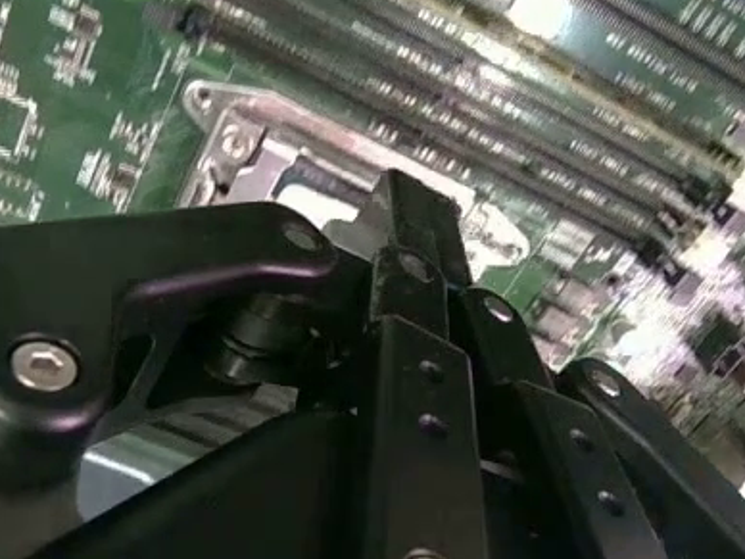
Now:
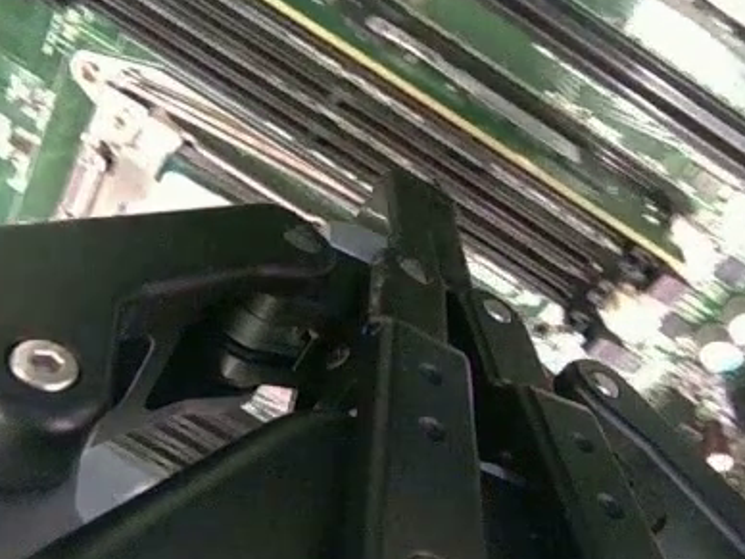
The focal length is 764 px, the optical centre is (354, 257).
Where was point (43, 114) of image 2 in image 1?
[145, 147]
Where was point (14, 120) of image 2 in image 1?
[115, 156]
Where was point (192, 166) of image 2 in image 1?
[308, 179]
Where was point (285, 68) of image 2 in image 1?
[395, 77]
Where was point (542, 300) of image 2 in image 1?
[614, 254]
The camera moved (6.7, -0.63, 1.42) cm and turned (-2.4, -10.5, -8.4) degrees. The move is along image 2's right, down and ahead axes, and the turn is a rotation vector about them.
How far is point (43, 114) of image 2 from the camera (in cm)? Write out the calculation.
Same point in image 1: (145, 147)
Lens distortion: small
Without the rotation = (145, 147) rotated by (2.4, 10.5, 8.4) degrees = (308, 99)
Shift in x = 308 - 43 = 265 px
Pixels from centre = 308 - 354 = -46 px
Depth = (focal length * move right - pixels from centre * move ahead) / shift = (764 * 6.7 - (-46) * 1.42) / 265 = (5118.8 - (-65.32)) / 265 = 5184.12 / 265 = 19.6 cm
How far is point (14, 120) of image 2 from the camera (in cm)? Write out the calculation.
Same point in image 1: (115, 156)
Lens distortion: small
Without the rotation = (115, 156) rotated by (2.4, 10.5, 8.4) degrees = (279, 105)
Shift in x = 279 - 14 = 265 px
Pixels from centre = 279 - 354 = -75 px
Depth = (focal length * move right - pixels from centre * move ahead) / shift = (764 * 6.7 - (-75) * 1.42) / 265 = (5118.8 - (-106.5)) / 265 = 5225.3 / 265 = 19.7 cm
